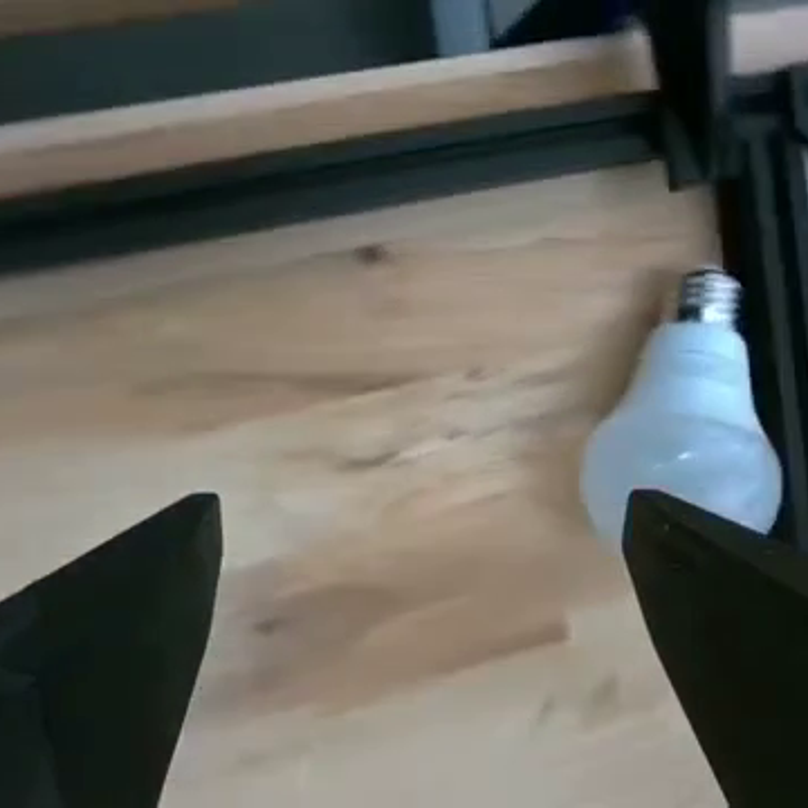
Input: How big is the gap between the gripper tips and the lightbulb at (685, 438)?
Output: 141 mm
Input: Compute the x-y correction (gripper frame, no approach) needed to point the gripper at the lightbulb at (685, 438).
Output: right by 82 mm; down by 33 mm
